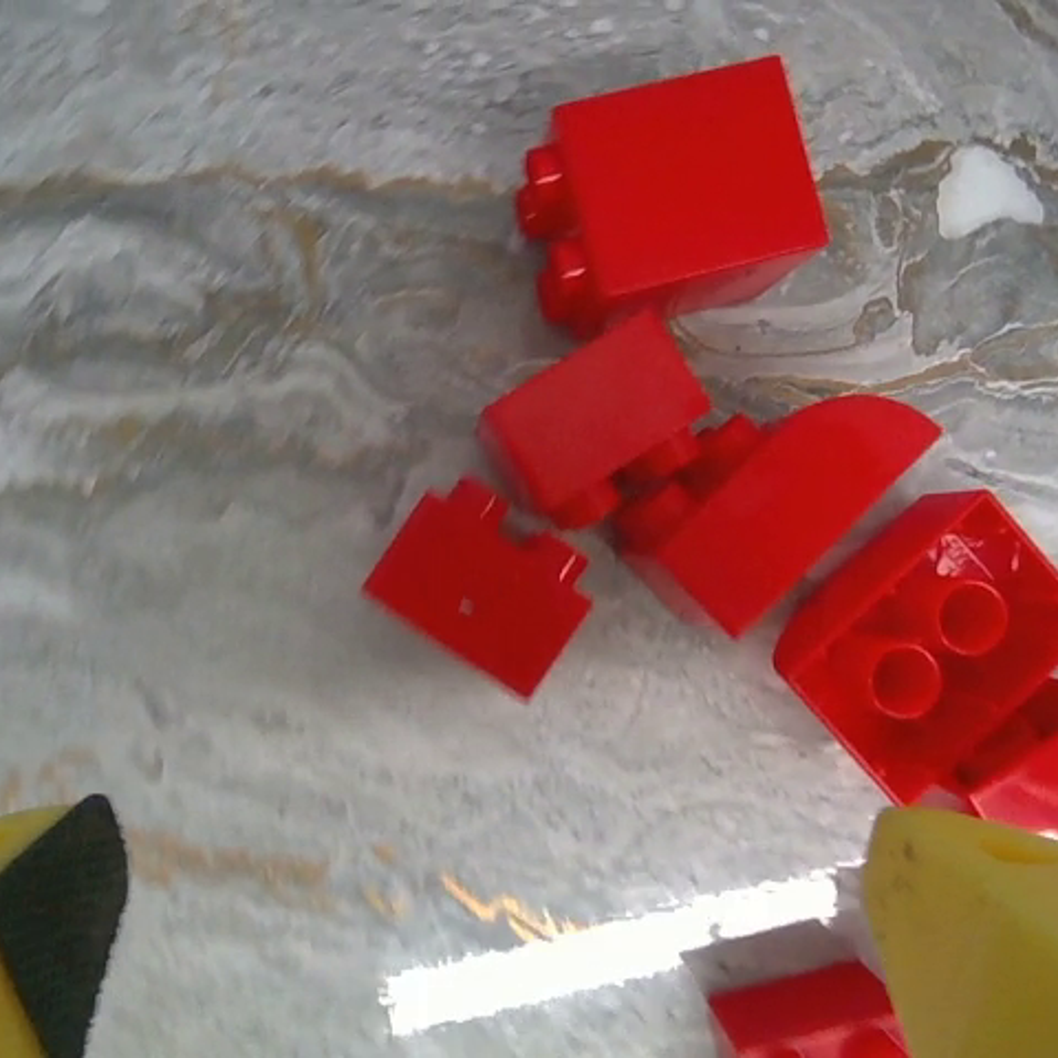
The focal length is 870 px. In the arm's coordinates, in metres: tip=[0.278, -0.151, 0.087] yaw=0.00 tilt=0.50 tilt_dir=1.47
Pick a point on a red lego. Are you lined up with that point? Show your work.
Red lego: at (671, 197)
Spot straight below the gripper: (465, 733)
Error right in the picture ≈ 0.031 m
Error up in the picture ≈ 0.089 m
Picture right, in the arm's axes = (cos(yaw), sin(yaw)) = (cos(0.00), sin(0.00)) = (1.000, 0.000)
Picture up, in the arm's axes = (-sin(yaw), cos(yaw)) = (0.000, 1.000)
Move = error right × picture right + error up × picture up = 0.031 × (1.000, 0.000) + 0.089 × (0.000, 1.000) = (0.031, 0.089) m
Goal = tip + move = (0.278, -0.151) + (0.031, 0.089) = (0.309, -0.062) m
Distance to move = √(0.031² + 0.089²) = 0.094 m
Lined up (within 0.02 m)? 0.094 ≥ 0.02, so no
